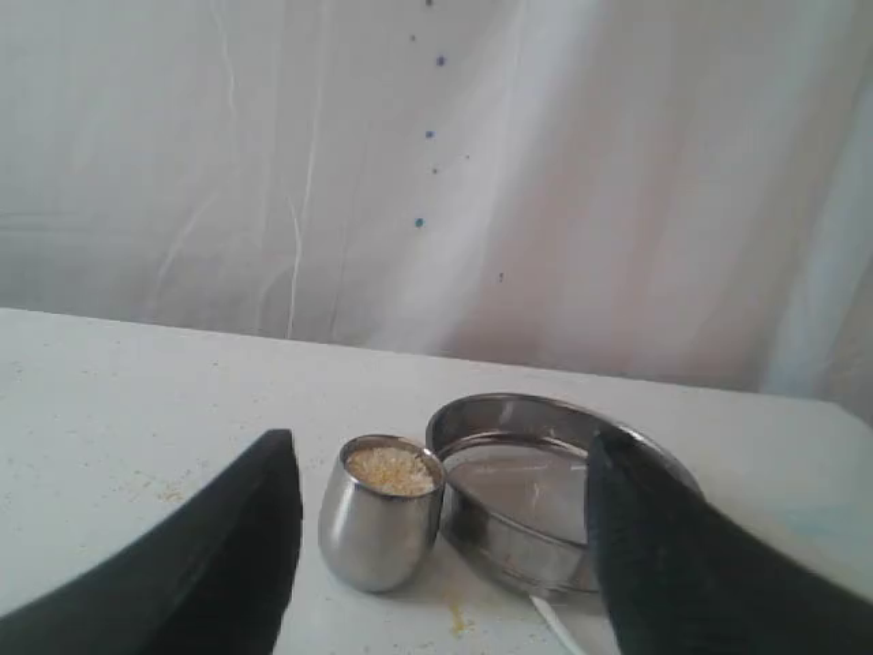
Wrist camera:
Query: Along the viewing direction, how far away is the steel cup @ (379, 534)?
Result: 38.1 centimeters
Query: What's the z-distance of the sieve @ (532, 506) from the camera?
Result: 52.8 centimeters
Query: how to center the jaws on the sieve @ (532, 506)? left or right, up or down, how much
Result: Right by 7.5 centimeters, then down by 26.7 centimeters
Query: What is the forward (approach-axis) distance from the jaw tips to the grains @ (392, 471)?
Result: 25.0 centimeters
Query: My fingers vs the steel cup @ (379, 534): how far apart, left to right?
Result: Left by 3.2 centimeters
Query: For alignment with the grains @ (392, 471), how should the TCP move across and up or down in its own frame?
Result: Left by 2.8 centimeters, then down by 17.4 centimeters
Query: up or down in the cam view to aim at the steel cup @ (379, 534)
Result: Down
